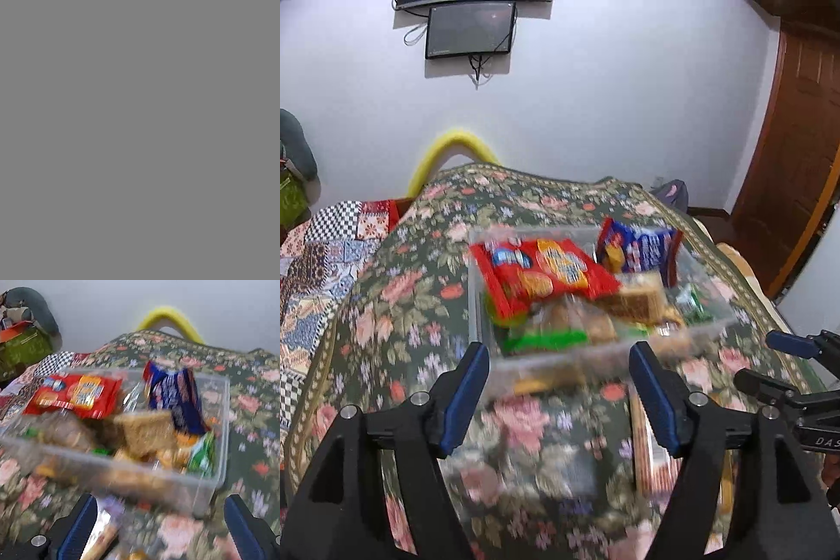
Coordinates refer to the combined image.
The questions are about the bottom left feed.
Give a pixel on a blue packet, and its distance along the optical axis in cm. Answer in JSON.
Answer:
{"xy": [176, 399], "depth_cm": 22.8}

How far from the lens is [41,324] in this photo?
144.9 centimetres

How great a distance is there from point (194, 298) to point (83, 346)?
93.4 cm

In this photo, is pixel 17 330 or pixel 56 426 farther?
pixel 17 330

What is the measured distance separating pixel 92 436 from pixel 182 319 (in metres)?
1.29

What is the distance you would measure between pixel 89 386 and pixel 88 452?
0.10m

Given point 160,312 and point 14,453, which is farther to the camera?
point 160,312

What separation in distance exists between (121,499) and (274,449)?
0.703 feet

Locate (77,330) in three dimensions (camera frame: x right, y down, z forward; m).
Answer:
(-0.503, -0.726, 1.549)

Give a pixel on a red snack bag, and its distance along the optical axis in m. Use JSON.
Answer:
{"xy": [76, 396], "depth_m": 0.251}

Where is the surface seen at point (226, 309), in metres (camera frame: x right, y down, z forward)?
(0.524, -0.722, 1.142)

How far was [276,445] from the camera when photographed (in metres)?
0.26

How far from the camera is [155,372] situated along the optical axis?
0.25 metres

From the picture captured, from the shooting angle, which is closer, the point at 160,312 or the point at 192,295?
the point at 192,295

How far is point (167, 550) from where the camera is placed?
0.17 m

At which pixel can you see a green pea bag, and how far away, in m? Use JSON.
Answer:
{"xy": [204, 453], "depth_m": 0.195}

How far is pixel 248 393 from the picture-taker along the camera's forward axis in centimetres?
38.6

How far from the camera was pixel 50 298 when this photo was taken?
1.41 m

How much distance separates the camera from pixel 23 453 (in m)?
0.23

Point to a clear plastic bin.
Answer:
(200,489)

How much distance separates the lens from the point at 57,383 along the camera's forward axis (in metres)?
0.27
